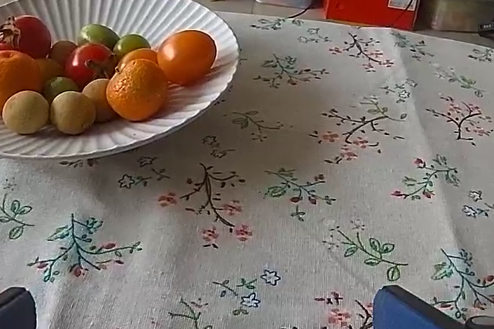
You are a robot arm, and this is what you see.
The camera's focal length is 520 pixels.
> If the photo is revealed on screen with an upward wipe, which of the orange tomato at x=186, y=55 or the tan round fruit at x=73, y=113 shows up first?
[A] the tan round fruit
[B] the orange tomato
[A]
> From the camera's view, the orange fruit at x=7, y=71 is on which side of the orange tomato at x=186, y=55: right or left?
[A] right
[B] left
[B]
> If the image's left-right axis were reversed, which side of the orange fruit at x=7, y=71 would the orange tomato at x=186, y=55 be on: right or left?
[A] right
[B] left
[B]
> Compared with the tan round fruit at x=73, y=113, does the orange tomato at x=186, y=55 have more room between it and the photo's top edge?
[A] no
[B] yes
[A]
